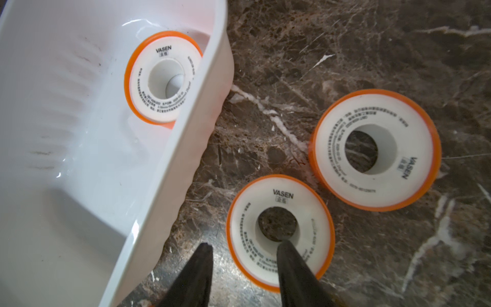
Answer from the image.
- In your own frame, how far and which ways do you need to move to touch the orange sealing tape spool at pixel (164, 61)? Round it. Use a full sentence.
- Using the gripper's own axes, the move from the fingertips to the orange sealing tape spool at pixel (164, 61) is 3 in to the left, 3 in up and 4 in forward.
